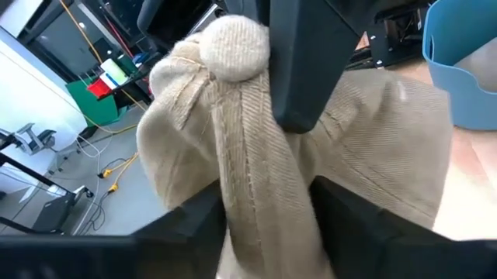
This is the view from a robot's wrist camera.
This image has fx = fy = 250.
### Forward distance along the gripper's axis, fingertips to the blue bin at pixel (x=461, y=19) (m)?
roughly 0.304 m

### How much do the fingers need to go left or right to get in line with the blue bin (m)?
right by 0.294 m

### From the gripper's perspective, how far above or below its aim is the blue bin (m)?
up by 0.099 m

